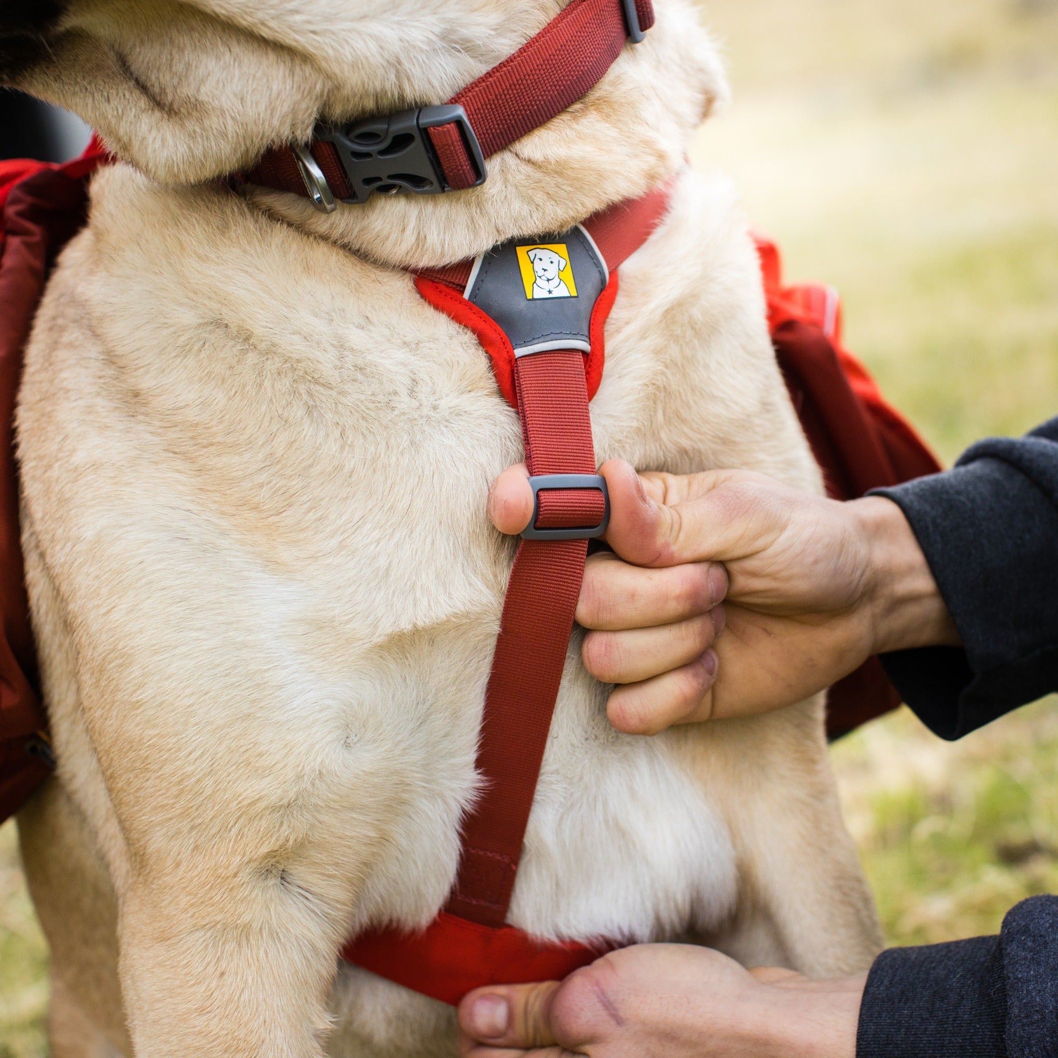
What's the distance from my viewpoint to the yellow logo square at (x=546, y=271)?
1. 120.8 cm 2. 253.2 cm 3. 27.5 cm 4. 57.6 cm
4. 57.6 cm

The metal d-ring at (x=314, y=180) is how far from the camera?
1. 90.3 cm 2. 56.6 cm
2. 56.6 cm

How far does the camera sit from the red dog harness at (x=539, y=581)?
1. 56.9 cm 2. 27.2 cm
1. 56.9 cm

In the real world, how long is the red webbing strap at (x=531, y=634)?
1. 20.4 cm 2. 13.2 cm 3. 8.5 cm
1. 20.4 cm

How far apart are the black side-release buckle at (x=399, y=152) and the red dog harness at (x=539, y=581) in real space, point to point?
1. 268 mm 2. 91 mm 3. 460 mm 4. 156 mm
4. 156 mm

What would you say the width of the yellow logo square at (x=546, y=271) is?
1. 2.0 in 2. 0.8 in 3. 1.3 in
2. 0.8 in

